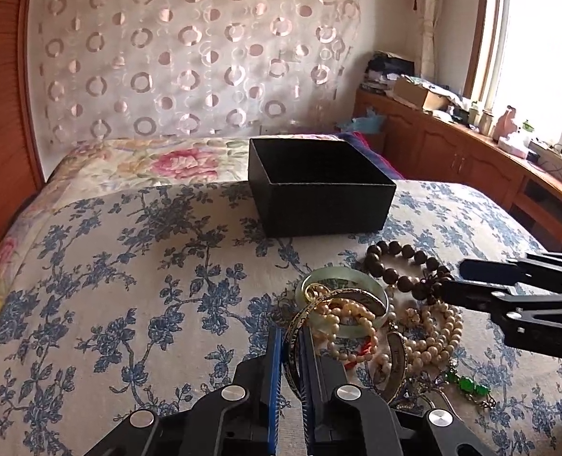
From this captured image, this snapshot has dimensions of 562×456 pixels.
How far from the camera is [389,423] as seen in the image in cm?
5.4

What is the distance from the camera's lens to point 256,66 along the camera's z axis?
1871 millimetres

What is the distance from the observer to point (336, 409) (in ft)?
0.216

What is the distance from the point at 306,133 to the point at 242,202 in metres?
2.041

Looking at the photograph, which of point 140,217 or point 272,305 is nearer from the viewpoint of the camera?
point 272,305

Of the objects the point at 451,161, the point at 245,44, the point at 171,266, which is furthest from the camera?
the point at 245,44

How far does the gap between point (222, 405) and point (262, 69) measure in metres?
2.182

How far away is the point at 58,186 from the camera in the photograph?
82.6 cm

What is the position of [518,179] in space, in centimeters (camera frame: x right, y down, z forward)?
(108.7, -26.6, 103.0)

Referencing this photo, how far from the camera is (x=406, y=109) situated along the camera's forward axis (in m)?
1.706

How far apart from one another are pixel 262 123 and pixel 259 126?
0.031 meters

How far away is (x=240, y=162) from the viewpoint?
116.9cm

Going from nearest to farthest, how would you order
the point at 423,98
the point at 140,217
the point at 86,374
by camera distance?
the point at 86,374
the point at 140,217
the point at 423,98

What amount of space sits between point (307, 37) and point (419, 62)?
0.845m

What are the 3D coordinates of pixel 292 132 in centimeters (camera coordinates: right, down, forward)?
(8.3, -74.1, 220.6)

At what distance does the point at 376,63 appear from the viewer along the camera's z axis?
1.968 meters

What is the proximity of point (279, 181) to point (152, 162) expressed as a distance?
37.67 inches

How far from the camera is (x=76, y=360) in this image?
151 millimetres

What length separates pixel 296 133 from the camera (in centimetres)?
221.5

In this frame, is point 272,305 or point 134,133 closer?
point 272,305

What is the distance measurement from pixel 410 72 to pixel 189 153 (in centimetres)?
177.7

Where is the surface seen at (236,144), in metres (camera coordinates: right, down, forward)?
(-0.203, -0.388, 1.311)

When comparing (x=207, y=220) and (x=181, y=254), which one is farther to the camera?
(x=207, y=220)
